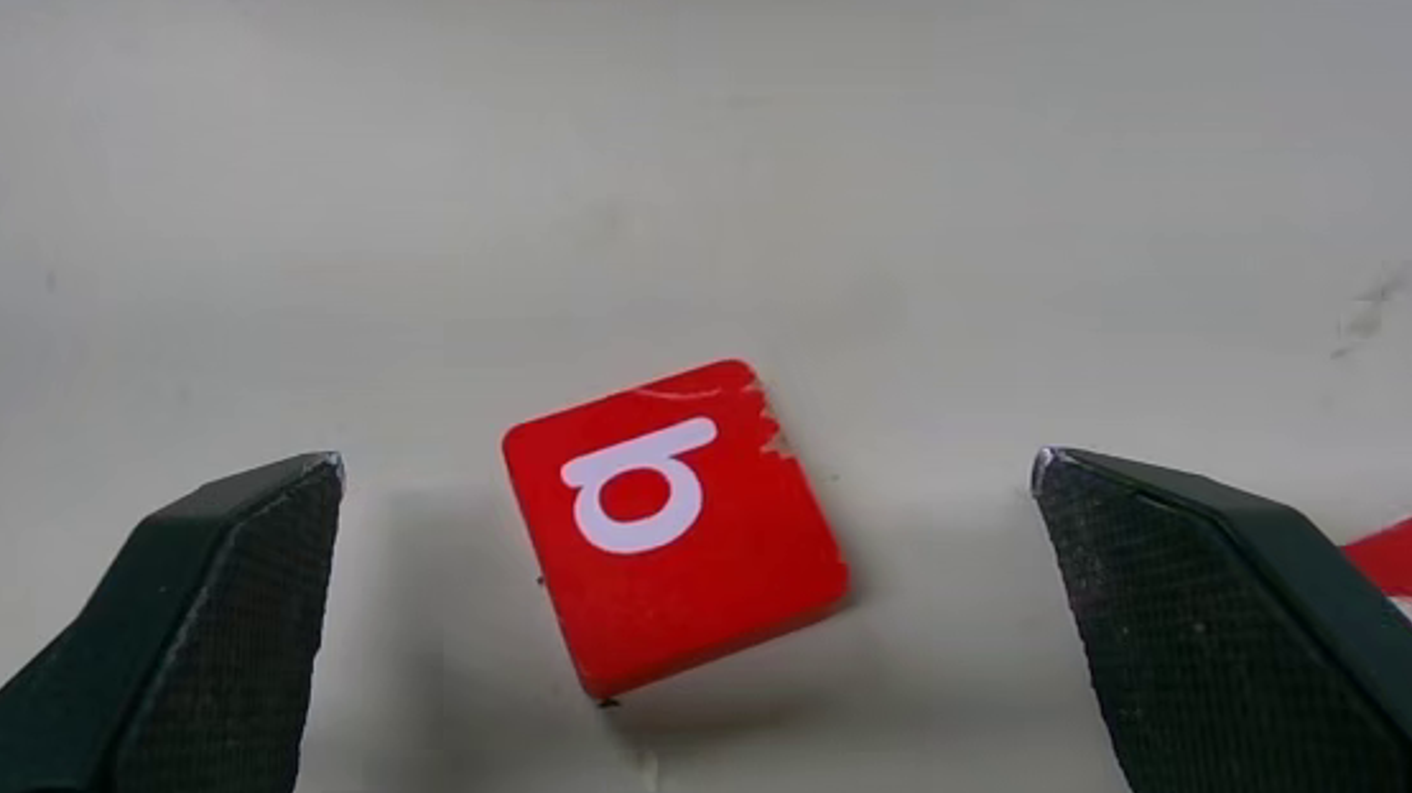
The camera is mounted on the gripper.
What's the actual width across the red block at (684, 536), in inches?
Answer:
1.1 inches
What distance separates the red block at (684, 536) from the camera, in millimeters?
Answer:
104 millimeters
